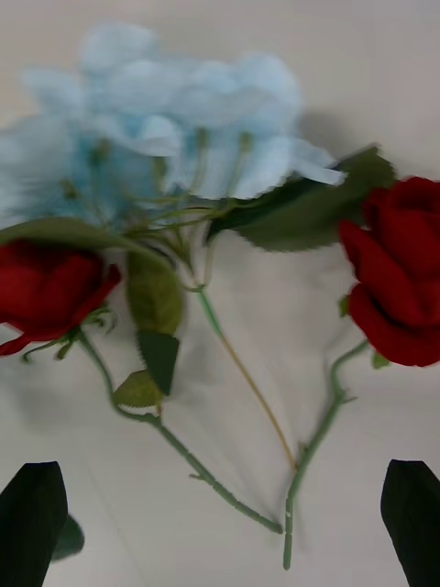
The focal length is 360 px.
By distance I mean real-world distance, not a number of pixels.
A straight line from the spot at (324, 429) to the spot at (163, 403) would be 12.3cm long.
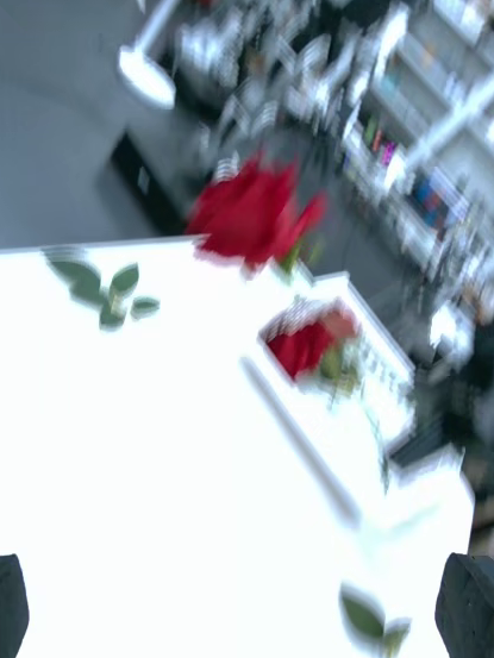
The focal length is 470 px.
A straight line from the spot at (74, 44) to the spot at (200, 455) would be 326.6cm long.
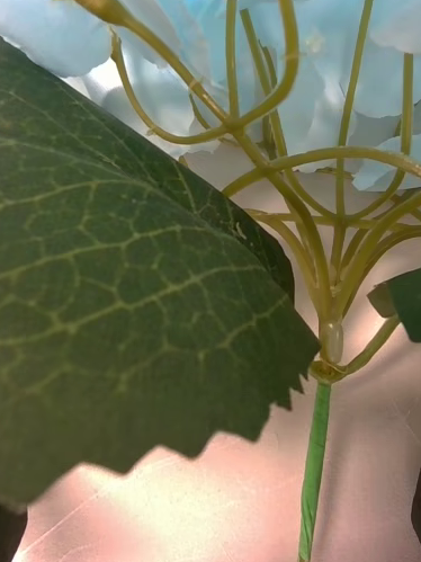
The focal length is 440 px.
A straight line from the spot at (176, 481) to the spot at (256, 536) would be 2.4cm long.
